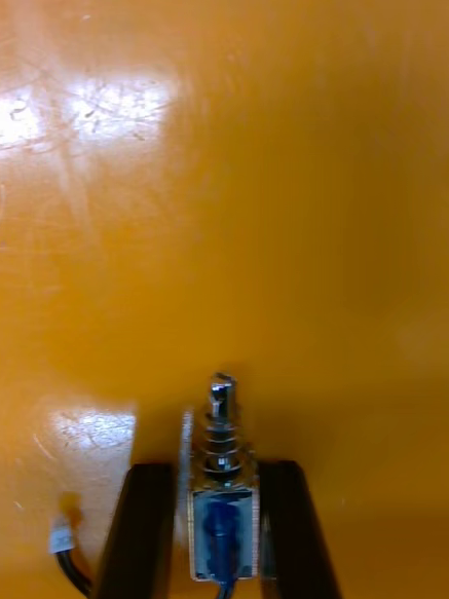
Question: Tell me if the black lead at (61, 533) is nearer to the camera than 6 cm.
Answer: no

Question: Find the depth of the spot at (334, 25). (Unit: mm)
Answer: Around 65 mm.

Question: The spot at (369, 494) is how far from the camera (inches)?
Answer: 4.1 in.

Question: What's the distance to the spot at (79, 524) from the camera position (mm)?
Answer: The camera is 105 mm from the spot at (79, 524).

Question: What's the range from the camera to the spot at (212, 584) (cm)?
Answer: Close to 11.5 cm.

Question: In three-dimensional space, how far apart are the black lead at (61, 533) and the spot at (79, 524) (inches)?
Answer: Roughly 0.2 in in a straight line.

